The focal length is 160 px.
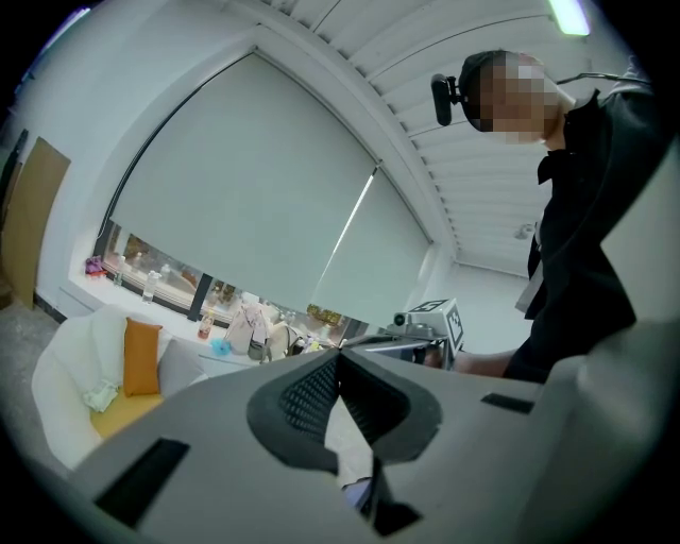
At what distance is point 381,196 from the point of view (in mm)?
1755

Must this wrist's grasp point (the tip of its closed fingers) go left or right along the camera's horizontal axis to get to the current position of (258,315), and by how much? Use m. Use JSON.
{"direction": "left", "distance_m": 0.615}

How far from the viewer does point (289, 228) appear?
1.22 m

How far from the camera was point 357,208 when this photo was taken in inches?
62.01

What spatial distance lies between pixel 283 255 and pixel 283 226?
22.6 centimetres

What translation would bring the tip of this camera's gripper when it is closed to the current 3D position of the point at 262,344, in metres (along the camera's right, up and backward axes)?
(-0.562, -0.483, -0.919)

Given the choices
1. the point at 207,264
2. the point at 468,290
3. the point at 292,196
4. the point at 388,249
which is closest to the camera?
the point at 207,264

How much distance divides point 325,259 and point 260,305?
0.69 m

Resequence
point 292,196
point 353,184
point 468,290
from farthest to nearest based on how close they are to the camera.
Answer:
point 468,290
point 353,184
point 292,196

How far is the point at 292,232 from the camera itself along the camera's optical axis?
1242 mm

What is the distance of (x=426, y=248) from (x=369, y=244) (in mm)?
1466

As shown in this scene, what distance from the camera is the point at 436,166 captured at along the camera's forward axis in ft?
5.38

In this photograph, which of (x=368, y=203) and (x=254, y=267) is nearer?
(x=254, y=267)

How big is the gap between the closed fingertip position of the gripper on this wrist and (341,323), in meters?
2.02

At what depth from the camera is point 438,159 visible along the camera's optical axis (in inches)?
61.00

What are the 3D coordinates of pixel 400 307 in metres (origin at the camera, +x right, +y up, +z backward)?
(0.931, -0.579, -2.367)

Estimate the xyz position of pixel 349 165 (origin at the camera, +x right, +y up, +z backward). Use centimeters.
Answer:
(8.9, 104.4, -142.1)

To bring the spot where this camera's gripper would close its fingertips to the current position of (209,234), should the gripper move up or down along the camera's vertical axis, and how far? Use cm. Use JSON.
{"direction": "up", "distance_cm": 30.1}

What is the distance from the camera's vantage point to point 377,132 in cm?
134.9

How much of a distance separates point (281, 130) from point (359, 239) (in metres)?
1.25

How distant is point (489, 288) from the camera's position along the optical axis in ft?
8.05

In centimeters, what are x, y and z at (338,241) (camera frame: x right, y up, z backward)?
(-1.5, 27.3, -150.5)

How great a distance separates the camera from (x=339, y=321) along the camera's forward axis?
2026 millimetres

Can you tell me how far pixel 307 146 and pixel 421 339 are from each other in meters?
1.56

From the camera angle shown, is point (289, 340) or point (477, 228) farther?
point (477, 228)

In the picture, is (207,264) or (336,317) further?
(336,317)

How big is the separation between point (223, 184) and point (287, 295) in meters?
0.98
